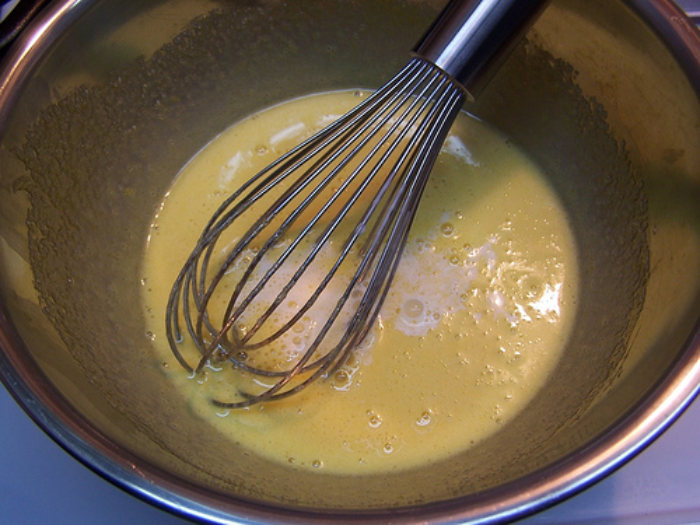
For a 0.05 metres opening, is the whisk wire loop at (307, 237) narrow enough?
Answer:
No.
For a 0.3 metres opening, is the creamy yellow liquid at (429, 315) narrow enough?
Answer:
Yes.
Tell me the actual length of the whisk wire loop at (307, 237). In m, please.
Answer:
0.148 metres.
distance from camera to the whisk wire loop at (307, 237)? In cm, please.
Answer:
39.4 centimetres.
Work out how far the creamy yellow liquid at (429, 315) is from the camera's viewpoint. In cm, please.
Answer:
37.5 centimetres.
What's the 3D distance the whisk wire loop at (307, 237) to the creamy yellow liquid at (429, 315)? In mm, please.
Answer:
59 millimetres.
